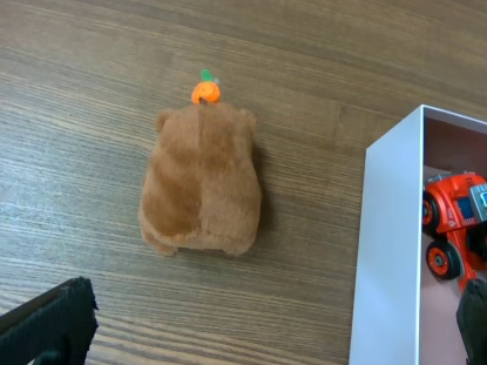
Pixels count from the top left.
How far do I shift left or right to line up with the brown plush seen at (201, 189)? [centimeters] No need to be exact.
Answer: 4 cm to the left.
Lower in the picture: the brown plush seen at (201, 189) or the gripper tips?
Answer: The gripper tips.
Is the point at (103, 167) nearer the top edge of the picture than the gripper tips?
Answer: Yes.
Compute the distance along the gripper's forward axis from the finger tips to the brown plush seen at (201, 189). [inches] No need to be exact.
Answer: 5 in.
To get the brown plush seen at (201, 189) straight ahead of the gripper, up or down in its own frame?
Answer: Down.
